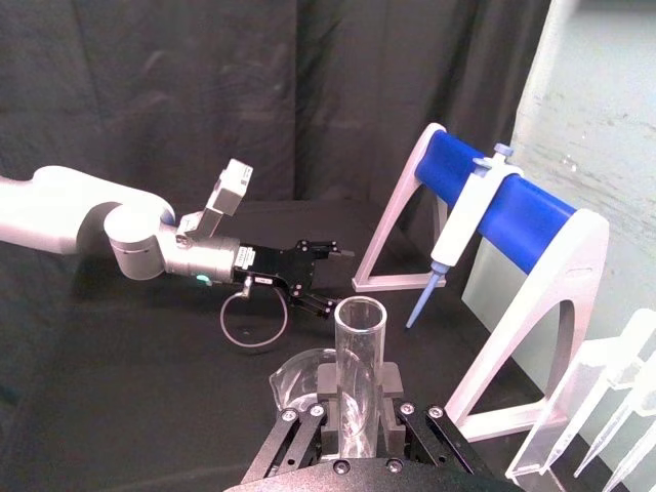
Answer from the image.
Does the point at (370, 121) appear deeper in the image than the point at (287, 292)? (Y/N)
Y.
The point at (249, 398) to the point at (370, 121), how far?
Around 25.5 inches.
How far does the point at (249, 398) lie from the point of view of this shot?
Around 18.3 inches.
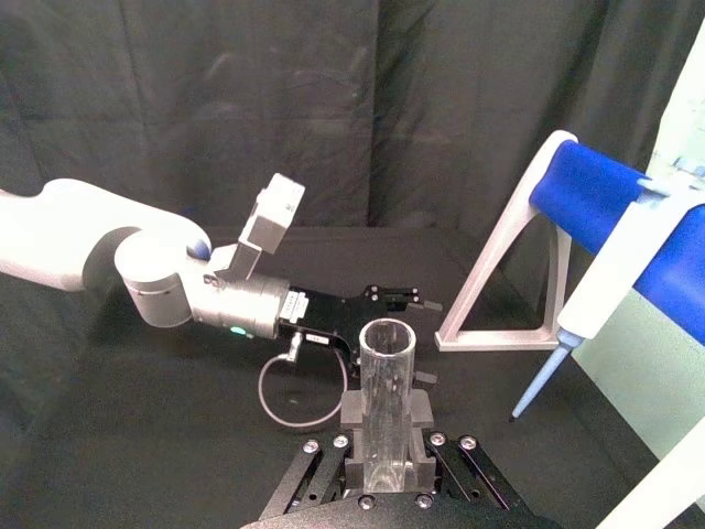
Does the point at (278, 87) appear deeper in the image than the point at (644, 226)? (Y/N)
Y.
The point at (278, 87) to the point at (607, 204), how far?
Around 20.7 inches.
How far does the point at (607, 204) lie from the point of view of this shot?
Around 13.8 inches.
